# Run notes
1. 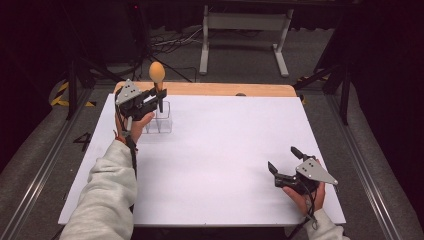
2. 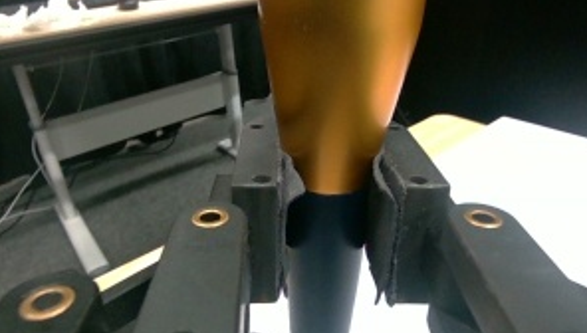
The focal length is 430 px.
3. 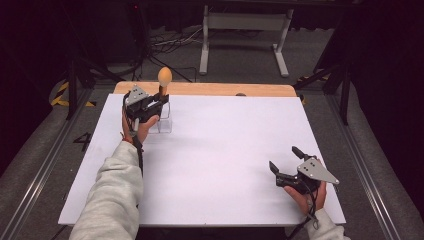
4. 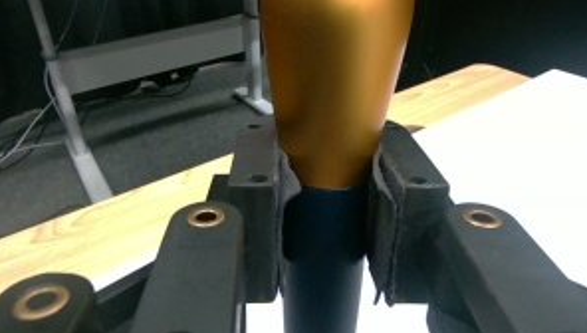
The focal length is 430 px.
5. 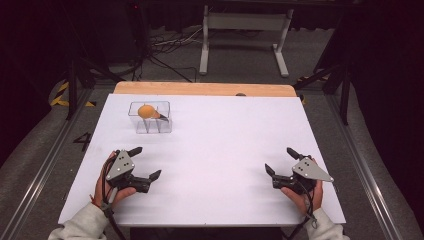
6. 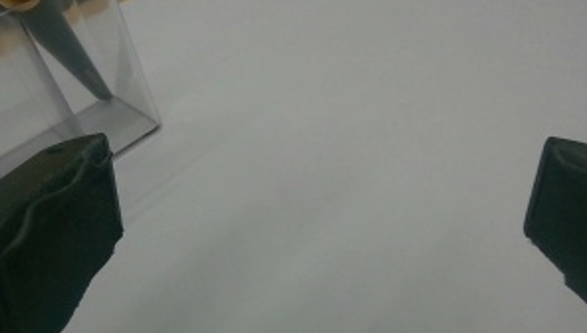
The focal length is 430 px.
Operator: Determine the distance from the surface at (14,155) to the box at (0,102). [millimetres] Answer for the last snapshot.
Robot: 25 mm
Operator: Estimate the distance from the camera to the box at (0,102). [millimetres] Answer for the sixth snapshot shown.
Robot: 175 mm
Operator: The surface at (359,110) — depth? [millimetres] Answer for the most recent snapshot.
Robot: 238 mm
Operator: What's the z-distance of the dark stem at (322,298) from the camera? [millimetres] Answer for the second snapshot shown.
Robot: 107 mm
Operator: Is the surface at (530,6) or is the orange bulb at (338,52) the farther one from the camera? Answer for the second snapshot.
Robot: The surface at (530,6)
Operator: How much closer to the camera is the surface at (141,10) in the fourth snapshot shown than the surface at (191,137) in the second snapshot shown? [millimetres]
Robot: 645 mm
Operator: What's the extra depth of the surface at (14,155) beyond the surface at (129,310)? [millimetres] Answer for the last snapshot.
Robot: 27 mm
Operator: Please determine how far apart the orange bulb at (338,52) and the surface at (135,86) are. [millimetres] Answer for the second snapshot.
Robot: 1836 mm
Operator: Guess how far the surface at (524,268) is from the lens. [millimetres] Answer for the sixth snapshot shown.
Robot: 157 mm
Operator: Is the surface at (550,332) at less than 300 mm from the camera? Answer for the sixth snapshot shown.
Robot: Yep
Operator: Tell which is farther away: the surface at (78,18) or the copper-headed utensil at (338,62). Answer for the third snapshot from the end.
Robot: The surface at (78,18)
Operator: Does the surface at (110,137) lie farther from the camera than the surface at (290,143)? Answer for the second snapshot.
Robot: Yep
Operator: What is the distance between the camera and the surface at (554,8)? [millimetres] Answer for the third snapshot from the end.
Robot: 1064 mm
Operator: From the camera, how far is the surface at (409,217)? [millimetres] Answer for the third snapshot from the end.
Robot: 79 mm
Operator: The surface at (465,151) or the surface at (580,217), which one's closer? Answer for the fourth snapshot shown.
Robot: The surface at (580,217)
